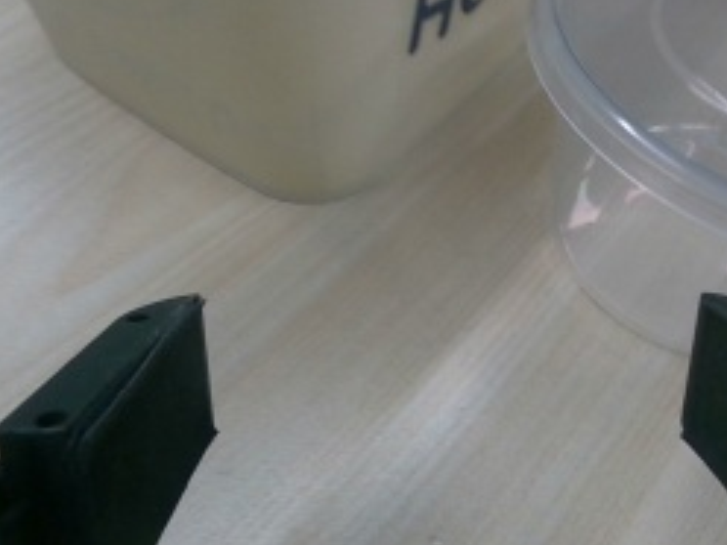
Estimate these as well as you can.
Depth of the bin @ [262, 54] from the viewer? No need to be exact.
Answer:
Depth: 15 centimetres.
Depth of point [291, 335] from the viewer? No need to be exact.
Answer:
Depth: 17 centimetres.
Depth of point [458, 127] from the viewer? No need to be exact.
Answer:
Depth: 21 centimetres.
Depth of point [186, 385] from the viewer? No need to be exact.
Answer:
Depth: 9 centimetres.
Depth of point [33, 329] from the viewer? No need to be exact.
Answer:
Depth: 17 centimetres.
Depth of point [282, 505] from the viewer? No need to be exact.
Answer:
Depth: 14 centimetres.
